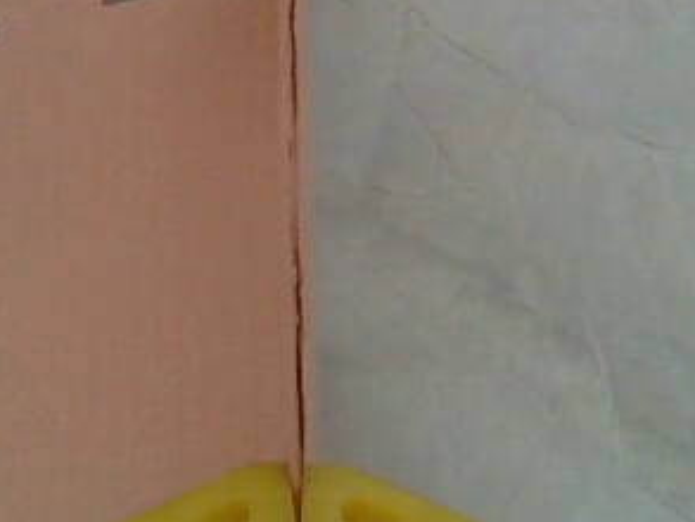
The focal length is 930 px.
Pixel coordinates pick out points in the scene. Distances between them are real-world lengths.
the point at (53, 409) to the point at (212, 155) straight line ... 5.0 centimetres.
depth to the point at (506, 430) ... 18.8 centimetres.
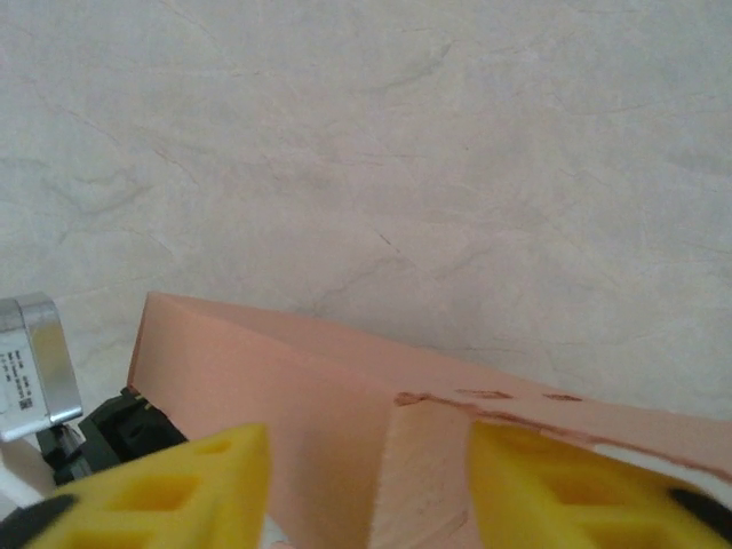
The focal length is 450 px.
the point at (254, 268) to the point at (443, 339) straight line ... 14.0 centimetres.
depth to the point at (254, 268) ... 32.0 centimetres.
